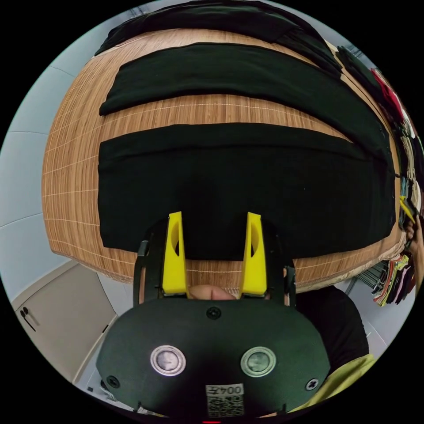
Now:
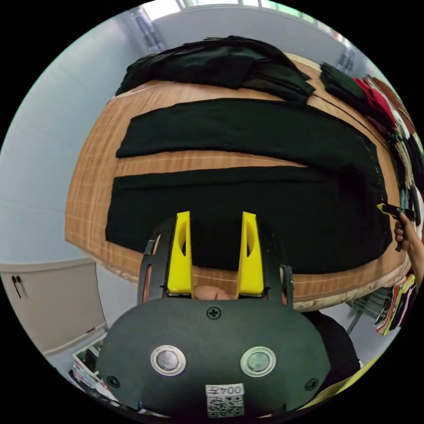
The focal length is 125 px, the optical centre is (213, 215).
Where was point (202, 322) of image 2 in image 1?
on the gripper
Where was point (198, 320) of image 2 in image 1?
on the gripper
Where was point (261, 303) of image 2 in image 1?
on the gripper
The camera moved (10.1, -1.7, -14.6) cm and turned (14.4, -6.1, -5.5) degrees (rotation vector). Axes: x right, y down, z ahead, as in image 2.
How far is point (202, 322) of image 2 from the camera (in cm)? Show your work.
Same point in image 1: it moves with the camera, so can't triangulate
Depth by eye: about 4.5 cm
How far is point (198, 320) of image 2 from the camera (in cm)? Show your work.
Same point in image 1: it moves with the camera, so can't triangulate
Depth by eye: about 4.5 cm
